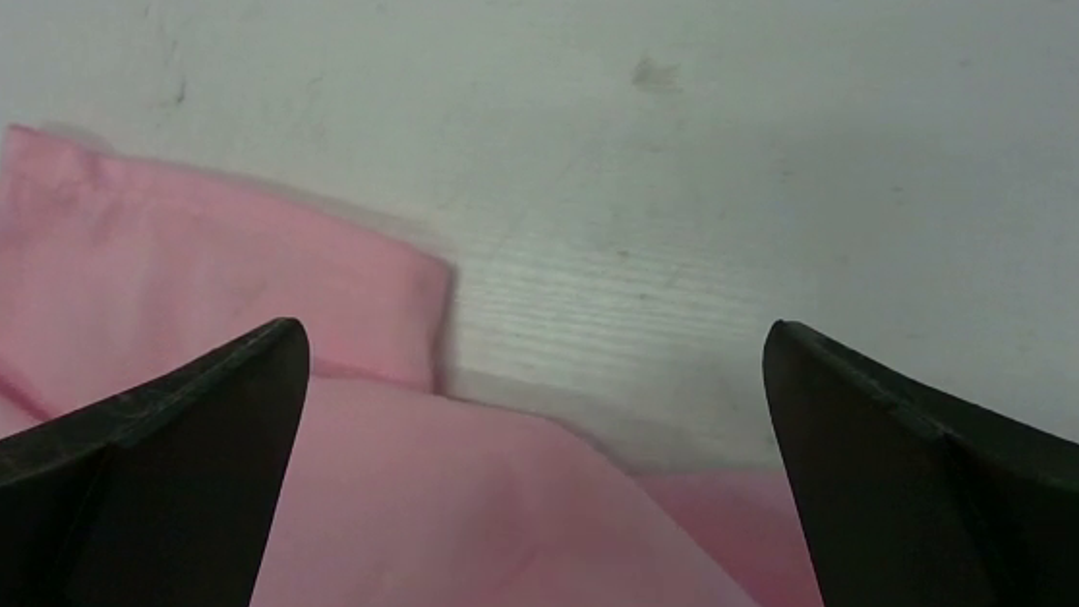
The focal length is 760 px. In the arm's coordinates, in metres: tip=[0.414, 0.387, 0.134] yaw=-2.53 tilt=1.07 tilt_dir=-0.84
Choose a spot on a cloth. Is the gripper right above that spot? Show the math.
Cloth: at (459, 551)
Spot straight below the gripper: (596, 346)
Error right in the picture ≈ -0.048 m
Error up in the picture ≈ -0.070 m
Picture right, in the arm's axes = (cos(yaw), sin(yaw)) = (cos(-2.53), sin(-2.53)) = (-0.819, -0.574)
Picture up, in the arm's axes = (-sin(yaw), cos(yaw)) = (0.574, -0.819)
Move = error right × picture right + error up × picture up = -0.048 × (-0.819, -0.574) + (-0.070) × (0.574, -0.819) = (-0.001, 0.085) m
Goal = tip + move = (0.414, 0.387) + (-0.001, 0.085) = (0.413, 0.472) m
Length of the move = √((-0.001)² + 0.085²) = 0.085 m
Lined up (within 0.02 m)? 0.085 ≥ 0.02, so no
